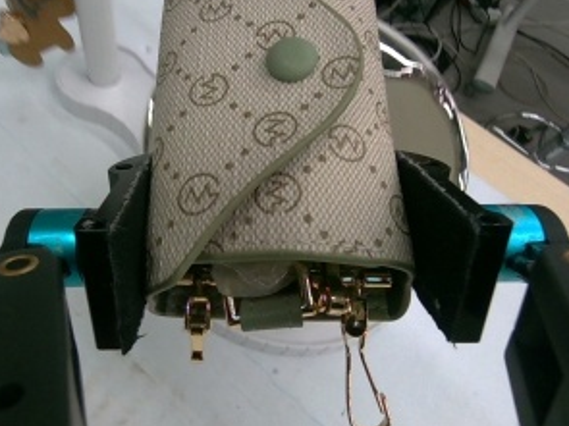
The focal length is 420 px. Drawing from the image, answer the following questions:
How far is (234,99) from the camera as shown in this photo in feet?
0.307

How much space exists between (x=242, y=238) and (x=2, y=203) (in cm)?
19.2

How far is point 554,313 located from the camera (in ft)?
0.225

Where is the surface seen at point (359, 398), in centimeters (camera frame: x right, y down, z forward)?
(3.6, 9.2, 21.3)

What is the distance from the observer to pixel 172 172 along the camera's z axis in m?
0.090

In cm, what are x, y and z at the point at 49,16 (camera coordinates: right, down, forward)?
(-12.9, -10.8, 21.4)

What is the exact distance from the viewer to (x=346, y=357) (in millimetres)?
217

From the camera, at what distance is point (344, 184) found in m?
0.089

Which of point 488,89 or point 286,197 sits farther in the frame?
point 488,89

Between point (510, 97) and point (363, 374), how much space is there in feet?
5.011

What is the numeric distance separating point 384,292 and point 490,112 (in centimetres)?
150.5

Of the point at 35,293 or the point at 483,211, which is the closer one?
the point at 35,293

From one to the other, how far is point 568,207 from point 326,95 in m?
0.327

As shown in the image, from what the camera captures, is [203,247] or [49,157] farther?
[49,157]

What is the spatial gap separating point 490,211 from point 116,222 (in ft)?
0.226

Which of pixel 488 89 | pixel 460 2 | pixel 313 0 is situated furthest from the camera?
pixel 460 2

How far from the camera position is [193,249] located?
0.272ft

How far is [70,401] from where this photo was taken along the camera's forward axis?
46 millimetres

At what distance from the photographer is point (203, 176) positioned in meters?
0.088

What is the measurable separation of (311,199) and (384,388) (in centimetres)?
16.7

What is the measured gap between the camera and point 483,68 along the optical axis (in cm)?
138.1

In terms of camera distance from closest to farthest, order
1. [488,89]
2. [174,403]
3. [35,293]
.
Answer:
[35,293]
[174,403]
[488,89]

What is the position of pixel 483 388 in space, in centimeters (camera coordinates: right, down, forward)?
(10.3, 9.2, 23.3)
